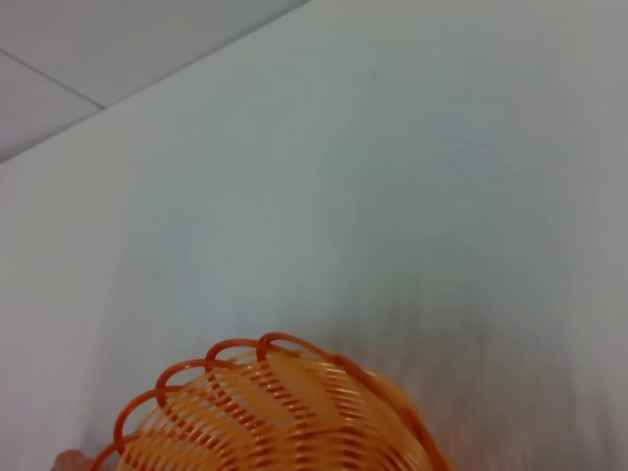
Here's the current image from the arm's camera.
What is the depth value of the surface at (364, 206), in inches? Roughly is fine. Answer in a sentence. In this image, the depth of the surface at (364, 206) is roughly 11 inches.
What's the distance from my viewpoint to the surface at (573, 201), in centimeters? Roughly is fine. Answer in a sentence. From where the picture was taken, the surface at (573, 201) is about 22 centimeters away.
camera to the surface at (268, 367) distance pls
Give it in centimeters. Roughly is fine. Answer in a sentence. From the viewpoint of this photo, the surface at (268, 367) is 24 centimeters away.
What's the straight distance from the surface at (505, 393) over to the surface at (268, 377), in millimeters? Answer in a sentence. The 3D distance between the surface at (505, 393) and the surface at (268, 377) comes to 91 millimeters.
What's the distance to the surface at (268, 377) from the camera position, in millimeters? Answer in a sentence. The surface at (268, 377) appears at a camera distance of 241 millimeters.
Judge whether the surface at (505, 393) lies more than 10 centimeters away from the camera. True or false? true
